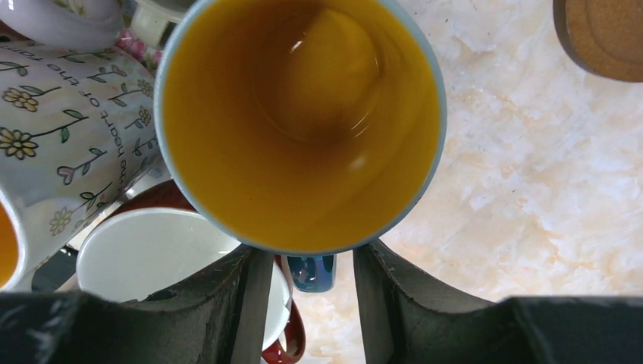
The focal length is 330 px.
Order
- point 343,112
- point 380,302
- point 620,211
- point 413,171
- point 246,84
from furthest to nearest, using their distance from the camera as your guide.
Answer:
point 620,211 > point 343,112 > point 246,84 > point 413,171 > point 380,302

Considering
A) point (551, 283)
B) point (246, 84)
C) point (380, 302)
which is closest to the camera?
point (380, 302)

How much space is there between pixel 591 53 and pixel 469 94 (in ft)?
0.213

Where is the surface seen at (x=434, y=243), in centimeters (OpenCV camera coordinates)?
(8.7, 4.5, 25.3)

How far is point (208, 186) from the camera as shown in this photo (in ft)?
0.353

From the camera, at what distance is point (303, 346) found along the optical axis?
0.729 feet

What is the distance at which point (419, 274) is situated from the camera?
0.293 feet

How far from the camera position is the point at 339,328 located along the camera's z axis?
0.299 m

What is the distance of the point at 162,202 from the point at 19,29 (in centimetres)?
8.3

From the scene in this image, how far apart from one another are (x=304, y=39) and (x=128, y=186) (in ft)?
0.394

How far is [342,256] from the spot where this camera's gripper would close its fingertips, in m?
0.121

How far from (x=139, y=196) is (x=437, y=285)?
15.4 cm

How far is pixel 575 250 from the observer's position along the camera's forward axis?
0.825 ft

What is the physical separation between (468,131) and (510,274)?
0.133m

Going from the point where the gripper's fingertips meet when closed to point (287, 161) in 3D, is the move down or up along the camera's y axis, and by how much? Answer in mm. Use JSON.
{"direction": "up", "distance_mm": 31}

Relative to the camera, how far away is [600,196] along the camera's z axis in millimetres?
230

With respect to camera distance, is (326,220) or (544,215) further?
(544,215)

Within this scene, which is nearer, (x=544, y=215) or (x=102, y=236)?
(x=102, y=236)

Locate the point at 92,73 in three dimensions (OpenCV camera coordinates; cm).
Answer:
(-10.7, -5.2, 15.1)

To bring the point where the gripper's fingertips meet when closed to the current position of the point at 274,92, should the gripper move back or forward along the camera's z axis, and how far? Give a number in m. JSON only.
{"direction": "forward", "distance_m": 0.019}

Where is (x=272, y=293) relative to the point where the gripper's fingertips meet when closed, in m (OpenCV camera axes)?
(-0.021, 0.035, 0.019)

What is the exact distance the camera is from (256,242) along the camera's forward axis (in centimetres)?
10.8

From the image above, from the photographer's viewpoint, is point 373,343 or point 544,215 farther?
point 544,215

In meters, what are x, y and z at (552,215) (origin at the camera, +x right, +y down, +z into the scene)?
(0.169, 0.023, 0.238)

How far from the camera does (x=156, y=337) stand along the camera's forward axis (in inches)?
1.76

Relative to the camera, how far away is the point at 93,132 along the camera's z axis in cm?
13.8
